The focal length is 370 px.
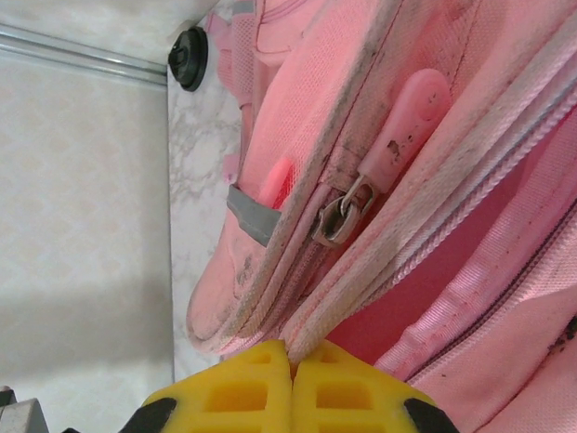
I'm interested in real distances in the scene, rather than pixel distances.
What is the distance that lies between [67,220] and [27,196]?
64 mm

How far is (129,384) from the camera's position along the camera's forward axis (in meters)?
0.632

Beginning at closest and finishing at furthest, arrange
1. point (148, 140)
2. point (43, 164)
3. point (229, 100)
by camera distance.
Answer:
point (229, 100) → point (43, 164) → point (148, 140)

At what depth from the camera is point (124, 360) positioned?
62.9 centimetres

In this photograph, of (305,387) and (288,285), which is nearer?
(305,387)

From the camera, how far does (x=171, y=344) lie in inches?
26.78

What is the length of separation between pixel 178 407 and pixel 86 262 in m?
0.625

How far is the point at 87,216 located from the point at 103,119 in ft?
0.556

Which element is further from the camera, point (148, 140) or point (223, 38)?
point (148, 140)

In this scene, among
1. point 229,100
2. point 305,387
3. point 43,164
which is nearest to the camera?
point 305,387

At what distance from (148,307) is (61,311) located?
0.135m

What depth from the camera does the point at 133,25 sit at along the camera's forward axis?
0.531 meters

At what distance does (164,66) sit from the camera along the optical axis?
2.192 feet

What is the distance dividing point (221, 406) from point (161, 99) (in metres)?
0.707

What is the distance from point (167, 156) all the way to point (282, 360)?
0.671 meters

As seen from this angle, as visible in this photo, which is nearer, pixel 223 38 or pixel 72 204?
pixel 223 38

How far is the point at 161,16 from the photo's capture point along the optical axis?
50.9cm

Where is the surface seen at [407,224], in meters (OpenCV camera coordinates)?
(0.024, 0.002, 0.073)

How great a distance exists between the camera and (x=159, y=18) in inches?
20.24

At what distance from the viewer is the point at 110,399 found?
2.003 feet

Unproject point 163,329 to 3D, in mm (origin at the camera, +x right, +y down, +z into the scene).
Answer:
(-230, 209, 673)

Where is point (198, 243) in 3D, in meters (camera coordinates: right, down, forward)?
(-0.130, 0.040, 0.530)

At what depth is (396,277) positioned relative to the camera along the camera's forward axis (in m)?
0.077
